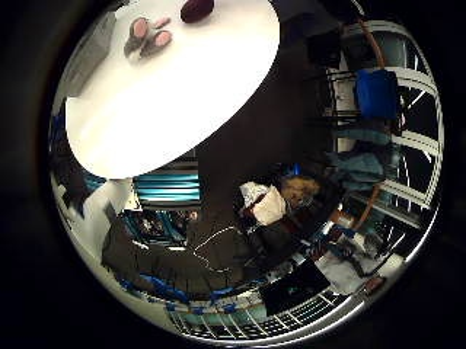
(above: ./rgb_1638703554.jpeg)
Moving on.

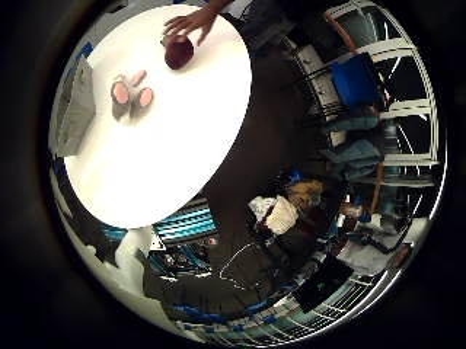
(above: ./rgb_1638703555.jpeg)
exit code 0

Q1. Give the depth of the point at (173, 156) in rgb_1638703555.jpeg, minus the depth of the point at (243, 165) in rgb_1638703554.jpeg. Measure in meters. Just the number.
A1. -0.90

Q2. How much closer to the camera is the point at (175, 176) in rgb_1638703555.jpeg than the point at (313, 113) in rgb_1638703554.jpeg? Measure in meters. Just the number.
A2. 1.19

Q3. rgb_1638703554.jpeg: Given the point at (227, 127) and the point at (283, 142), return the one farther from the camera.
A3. point at (283, 142)

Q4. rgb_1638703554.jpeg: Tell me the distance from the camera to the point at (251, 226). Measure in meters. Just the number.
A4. 1.04

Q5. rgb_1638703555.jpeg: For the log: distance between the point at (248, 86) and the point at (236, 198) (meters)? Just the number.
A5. 1.08

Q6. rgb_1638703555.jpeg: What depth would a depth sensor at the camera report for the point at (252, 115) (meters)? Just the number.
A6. 1.22

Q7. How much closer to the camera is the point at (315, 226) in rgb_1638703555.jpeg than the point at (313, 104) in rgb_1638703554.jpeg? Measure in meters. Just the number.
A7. 0.39

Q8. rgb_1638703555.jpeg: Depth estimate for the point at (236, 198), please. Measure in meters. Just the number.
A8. 1.11

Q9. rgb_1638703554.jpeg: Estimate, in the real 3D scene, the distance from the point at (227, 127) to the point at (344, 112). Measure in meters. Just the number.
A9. 2.03

